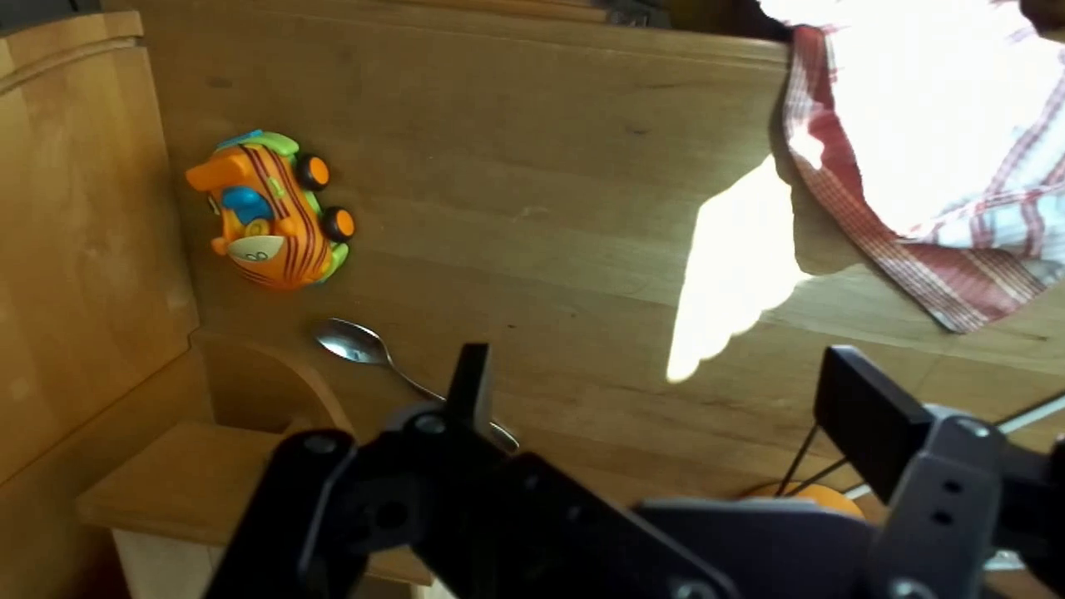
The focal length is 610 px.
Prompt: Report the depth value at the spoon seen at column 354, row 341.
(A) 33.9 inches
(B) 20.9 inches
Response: B

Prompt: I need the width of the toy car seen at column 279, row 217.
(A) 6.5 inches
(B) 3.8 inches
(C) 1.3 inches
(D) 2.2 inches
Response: B

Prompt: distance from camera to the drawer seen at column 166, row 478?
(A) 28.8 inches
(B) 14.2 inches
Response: B

